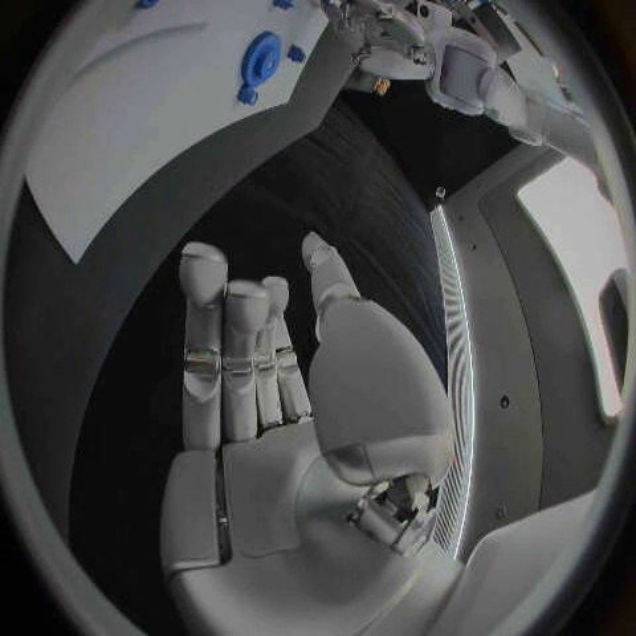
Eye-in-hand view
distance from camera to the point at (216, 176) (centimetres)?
24.6
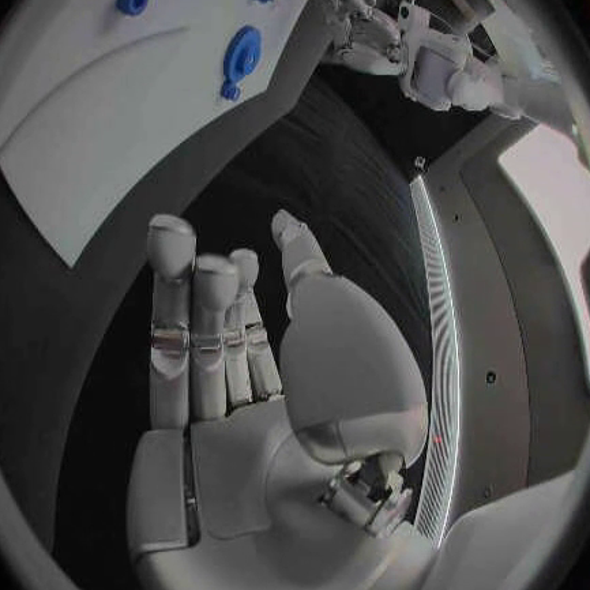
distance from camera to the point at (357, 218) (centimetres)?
124.0
